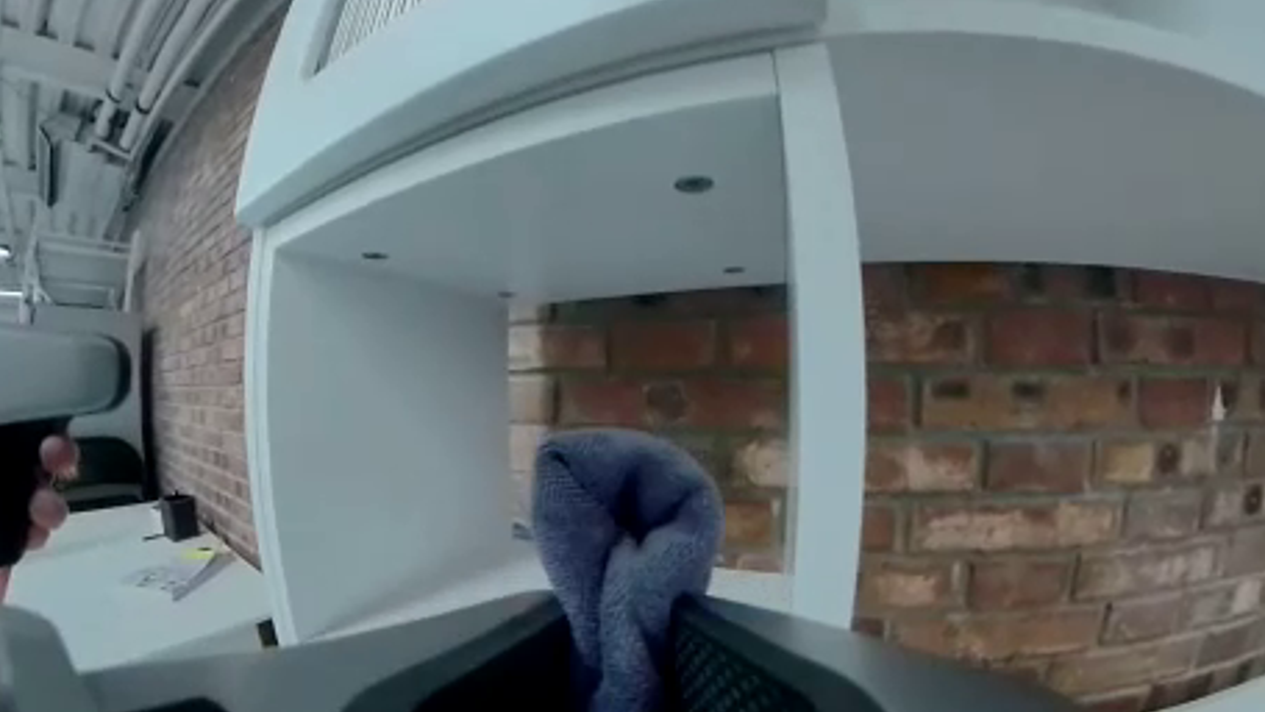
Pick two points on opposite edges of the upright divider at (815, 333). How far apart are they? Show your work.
Actual span ~ 1.7 cm
Edges: (789, 334), (862, 332)
Span in pixels = sqrt((862 - 789)**2 + (334 - 332)**2) = 73 px
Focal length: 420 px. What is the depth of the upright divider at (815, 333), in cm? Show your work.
Depth = focal length * actual span / span in pixels = 420 * 1.7 / 73 = 9.8 cm
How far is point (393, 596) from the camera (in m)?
0.260
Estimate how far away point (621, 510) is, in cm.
10.5
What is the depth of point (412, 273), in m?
0.260
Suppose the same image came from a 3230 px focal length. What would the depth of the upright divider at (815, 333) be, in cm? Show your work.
Depth = focal length * actual span / span in pixels = 3230 * 1.7 / 73 = 75.2 cm
